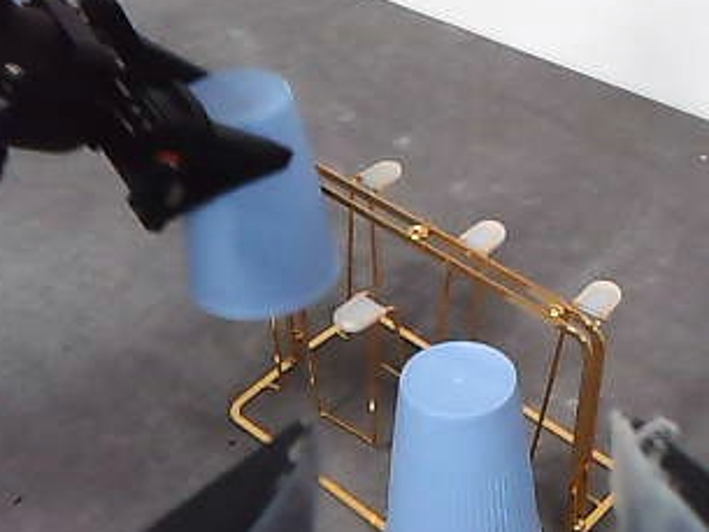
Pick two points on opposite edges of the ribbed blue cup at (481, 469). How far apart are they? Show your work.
Actual span ≈ 6.9 cm
Endpoints: (391, 469), (531, 469)
Apparent span = 531 - 391 = 140 px
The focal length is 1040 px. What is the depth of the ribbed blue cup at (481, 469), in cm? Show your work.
Depth = focal length * actual span / apparent span = 1040 * 6.9 / 140 = 51.3 cm
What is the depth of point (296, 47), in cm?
97.7
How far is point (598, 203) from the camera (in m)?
0.825
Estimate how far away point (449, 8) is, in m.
1.027
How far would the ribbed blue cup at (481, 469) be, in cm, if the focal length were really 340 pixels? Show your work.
Depth = focal length * actual span / apparent span = 340 * 6.9 / 140 = 16.8 cm
